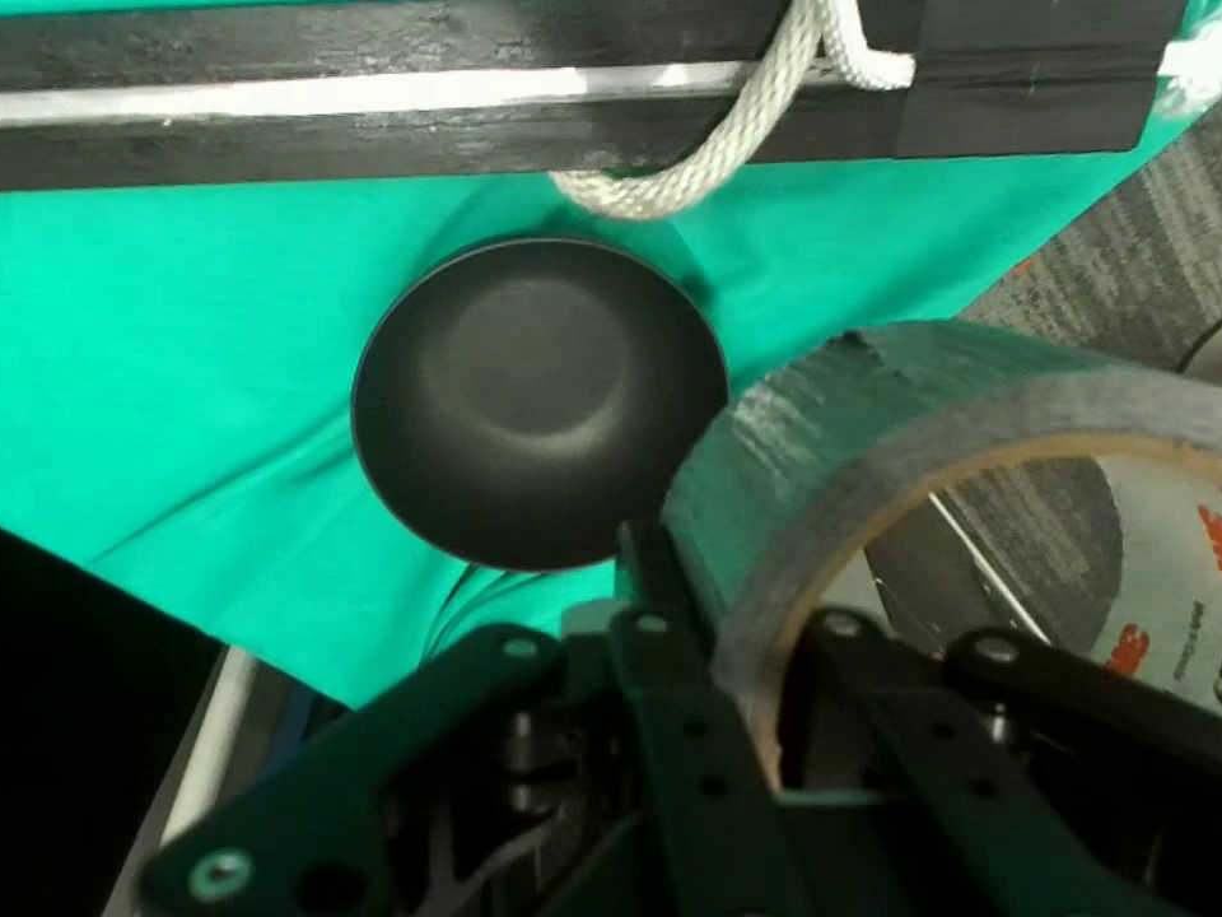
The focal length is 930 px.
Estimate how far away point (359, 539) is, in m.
0.528
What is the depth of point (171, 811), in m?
0.741
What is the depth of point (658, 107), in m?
0.373
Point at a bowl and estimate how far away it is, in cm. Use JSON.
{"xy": [540, 395], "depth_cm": 47.0}
